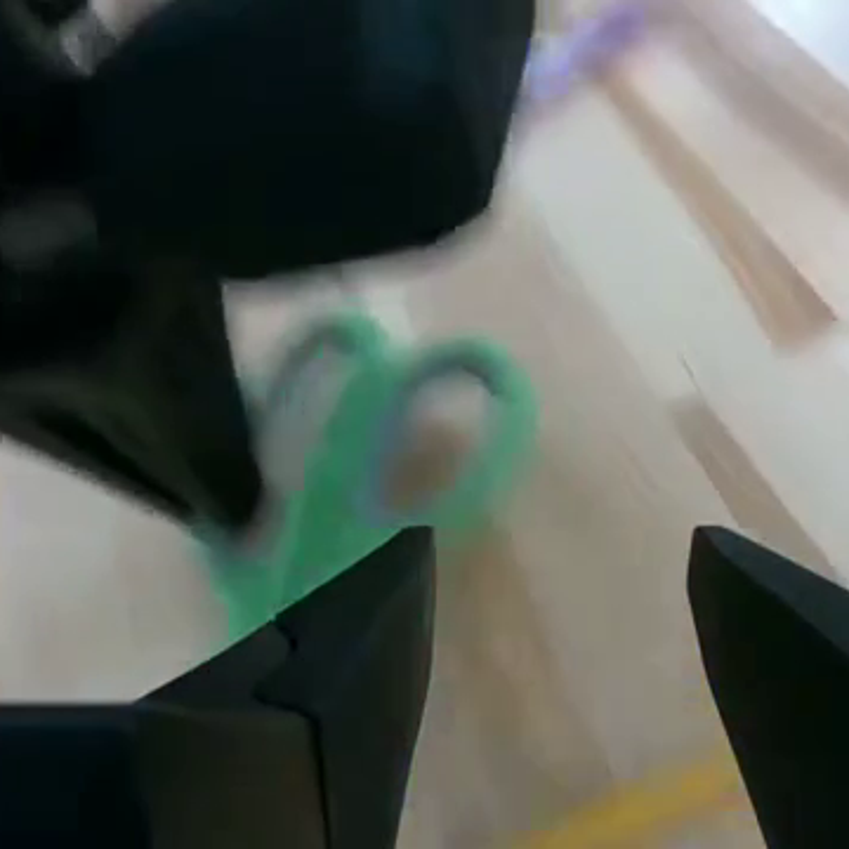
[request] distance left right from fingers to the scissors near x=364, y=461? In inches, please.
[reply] left by 1.7 in
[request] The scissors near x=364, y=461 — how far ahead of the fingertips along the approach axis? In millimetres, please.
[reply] ~75 mm
